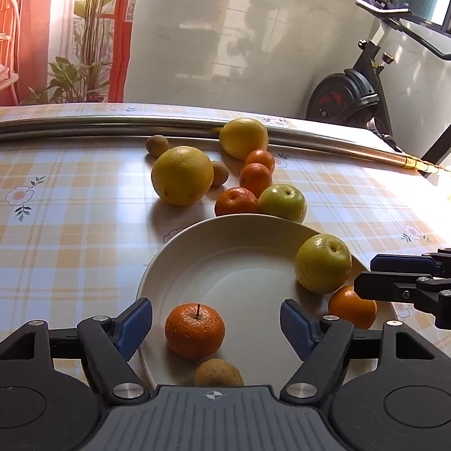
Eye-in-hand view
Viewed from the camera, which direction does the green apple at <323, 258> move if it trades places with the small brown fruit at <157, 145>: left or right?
left
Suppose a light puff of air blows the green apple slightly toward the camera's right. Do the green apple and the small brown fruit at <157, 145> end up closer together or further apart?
further apart
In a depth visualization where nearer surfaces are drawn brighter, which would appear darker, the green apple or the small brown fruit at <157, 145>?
the small brown fruit
